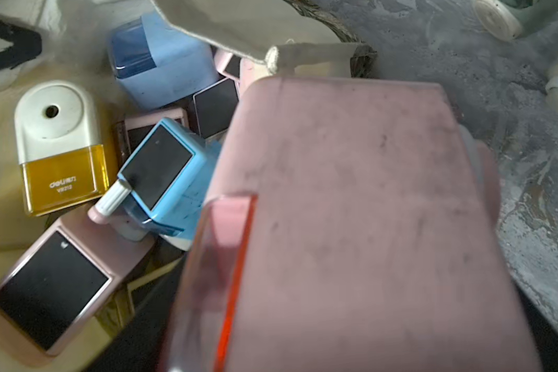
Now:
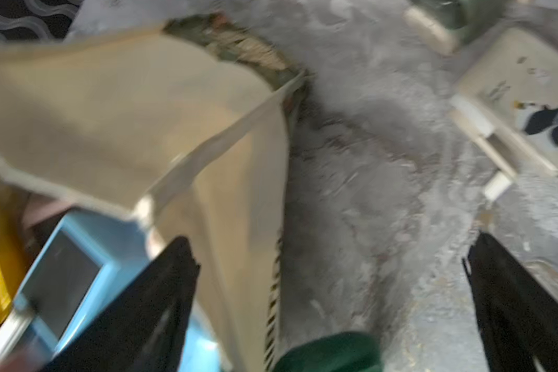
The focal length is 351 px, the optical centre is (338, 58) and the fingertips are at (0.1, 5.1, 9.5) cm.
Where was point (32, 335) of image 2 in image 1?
[132, 200]
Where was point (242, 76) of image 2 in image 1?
[321, 27]
